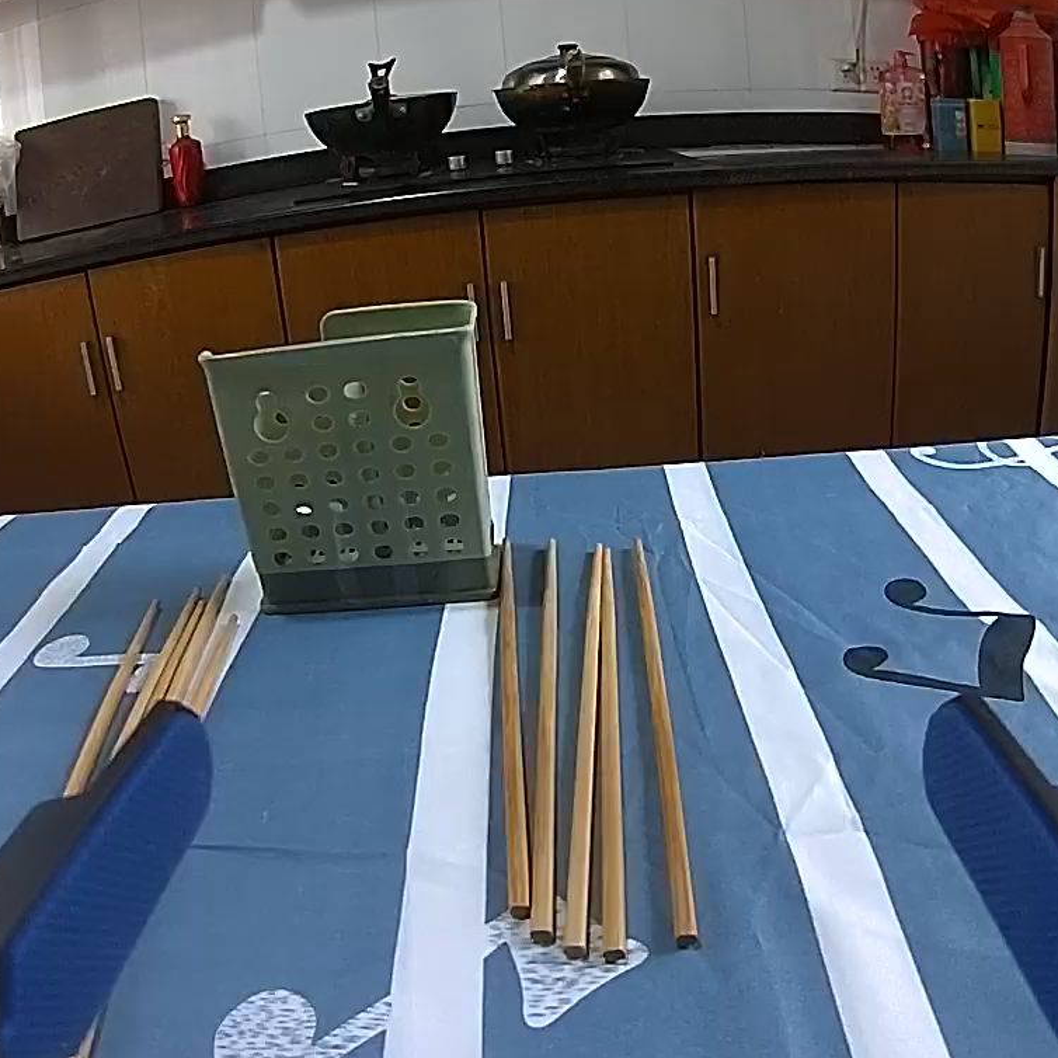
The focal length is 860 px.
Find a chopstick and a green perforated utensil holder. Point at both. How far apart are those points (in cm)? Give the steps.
Chopstick: pixel (507, 597), depth ≈ 43.7 cm
Green perforated utensil holder: pixel (351, 432), depth ≈ 40.5 cm
Gap in the image plane ≈ 11.0 cm
Depth gap = 43.7 - 40.5 = 3.2 cm
Straight-line distance = sqrt(gap in the image plane^2 + depth gap^2) = sqrt(11.0^2 + 3.2^2) = 11.5 cm
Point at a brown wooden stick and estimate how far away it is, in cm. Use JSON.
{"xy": [647, 622], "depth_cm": 40.8}
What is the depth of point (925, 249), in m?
1.58
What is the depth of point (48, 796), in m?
0.30
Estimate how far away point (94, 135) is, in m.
1.78
